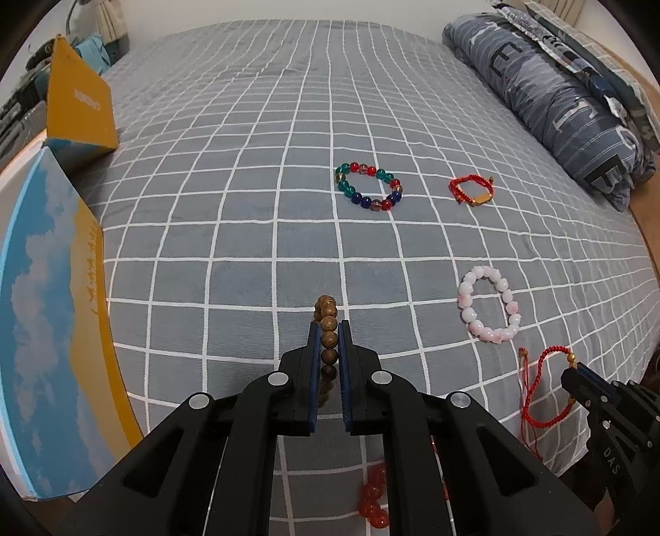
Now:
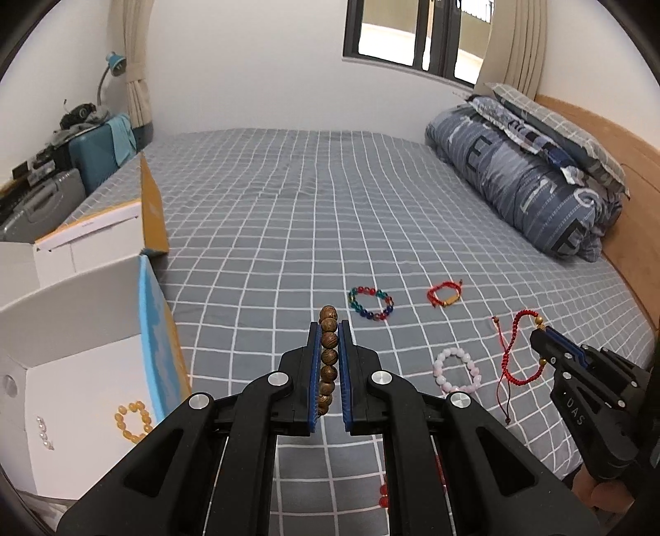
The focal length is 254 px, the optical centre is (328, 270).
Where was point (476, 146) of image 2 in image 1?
[503, 50]
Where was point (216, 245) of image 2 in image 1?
[171, 129]
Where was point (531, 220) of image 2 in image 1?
[565, 140]
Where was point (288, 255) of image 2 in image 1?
[258, 128]
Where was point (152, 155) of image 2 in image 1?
[126, 63]
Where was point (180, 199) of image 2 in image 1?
[146, 94]
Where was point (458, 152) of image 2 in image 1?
[481, 54]
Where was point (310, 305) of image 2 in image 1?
[277, 185]
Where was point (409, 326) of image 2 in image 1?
[424, 224]
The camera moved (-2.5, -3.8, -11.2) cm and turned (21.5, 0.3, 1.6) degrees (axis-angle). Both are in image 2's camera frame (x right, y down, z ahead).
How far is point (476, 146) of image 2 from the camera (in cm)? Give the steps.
Same point in image 1: (503, 50)
Lens distortion: too large to triangulate
Depth by eye ≈ 74.6 cm
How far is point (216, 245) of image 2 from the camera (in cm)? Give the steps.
Same point in image 1: (171, 129)
Lens distortion: too large to triangulate
Depth by eye ≈ 43.7 cm
